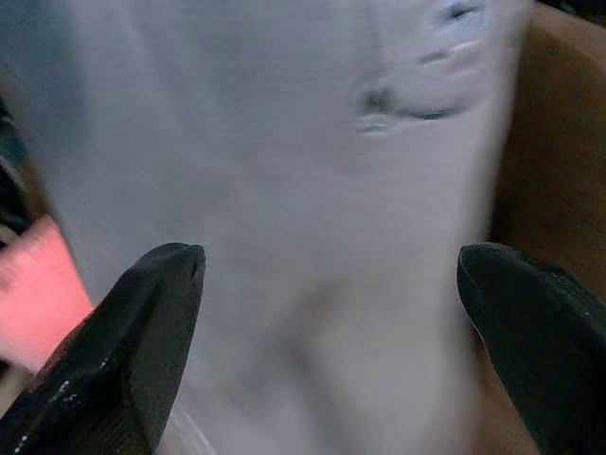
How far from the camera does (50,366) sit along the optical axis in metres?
0.060

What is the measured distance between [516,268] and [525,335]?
14 millimetres

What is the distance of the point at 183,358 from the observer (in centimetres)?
9.0

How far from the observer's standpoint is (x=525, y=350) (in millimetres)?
77

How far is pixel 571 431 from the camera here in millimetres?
69

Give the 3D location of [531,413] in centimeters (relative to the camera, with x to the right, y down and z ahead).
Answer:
(4.6, 3.7, 7.7)

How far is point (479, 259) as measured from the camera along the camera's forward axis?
0.312 ft

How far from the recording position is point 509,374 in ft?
0.274

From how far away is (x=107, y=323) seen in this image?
0.064 metres

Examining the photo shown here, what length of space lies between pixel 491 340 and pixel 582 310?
0.027m

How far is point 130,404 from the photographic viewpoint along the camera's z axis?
0.062 metres

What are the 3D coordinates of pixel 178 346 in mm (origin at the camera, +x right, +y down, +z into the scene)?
(-27, 26, 84)

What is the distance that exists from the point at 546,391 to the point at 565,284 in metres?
0.021

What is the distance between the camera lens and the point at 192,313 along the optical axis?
9.9cm

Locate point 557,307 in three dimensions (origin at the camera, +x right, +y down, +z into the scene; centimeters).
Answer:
(4.5, 1.4, 6.8)

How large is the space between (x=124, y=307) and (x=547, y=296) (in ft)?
0.252

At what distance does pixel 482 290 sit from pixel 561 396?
28 mm

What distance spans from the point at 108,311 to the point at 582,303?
0.083 metres
